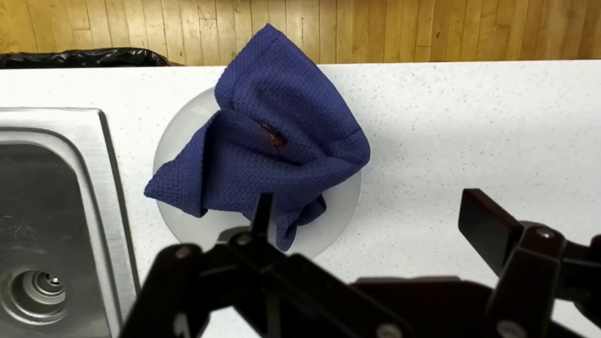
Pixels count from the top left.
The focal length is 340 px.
### Does the towel at pixel 281,173 or the spot at 566,93 sit farther from the camera?
spot at 566,93

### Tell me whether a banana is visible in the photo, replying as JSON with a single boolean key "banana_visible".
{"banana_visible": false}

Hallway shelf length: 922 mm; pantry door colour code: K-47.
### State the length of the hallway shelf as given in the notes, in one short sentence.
The hallway shelf is 922 mm long.

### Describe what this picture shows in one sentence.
A crumpled dark blue cloth lies on a round, pale translucent dish on a white speckled counter beside a metal sink, with black gripper parts in the foreground.

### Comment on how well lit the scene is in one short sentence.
The scene is brightly lit, and the main objects are easy to see.

### how far away is the spot at 82,53 from the camera in this shot
[centimeters] Leave out the unit.
68

